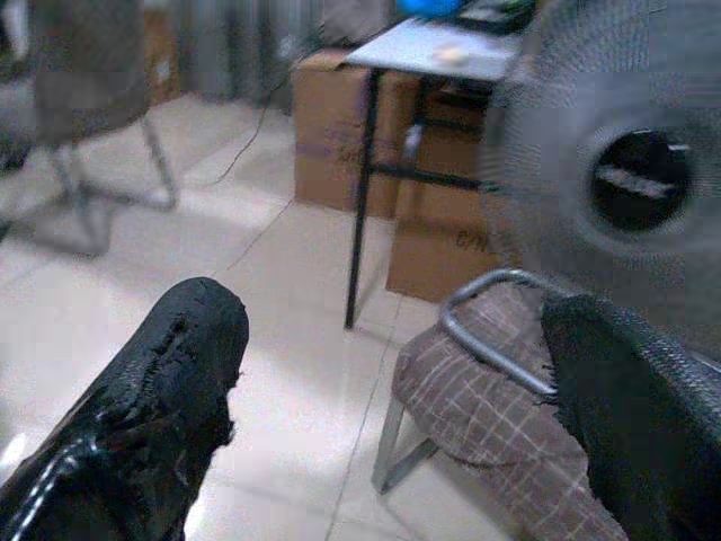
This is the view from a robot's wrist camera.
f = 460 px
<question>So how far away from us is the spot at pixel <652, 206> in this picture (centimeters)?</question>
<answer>The depth is 44.3 cm.</answer>
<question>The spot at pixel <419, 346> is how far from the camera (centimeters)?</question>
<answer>I'd say 65.3 cm.</answer>
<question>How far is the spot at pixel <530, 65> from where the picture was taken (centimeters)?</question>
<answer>Close to 54.4 cm.</answer>
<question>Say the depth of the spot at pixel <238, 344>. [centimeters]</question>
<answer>Close to 9.4 cm.</answer>
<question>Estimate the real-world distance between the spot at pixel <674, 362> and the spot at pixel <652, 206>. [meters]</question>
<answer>It comes to 0.452 m.</answer>
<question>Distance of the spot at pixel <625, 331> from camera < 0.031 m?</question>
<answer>no</answer>
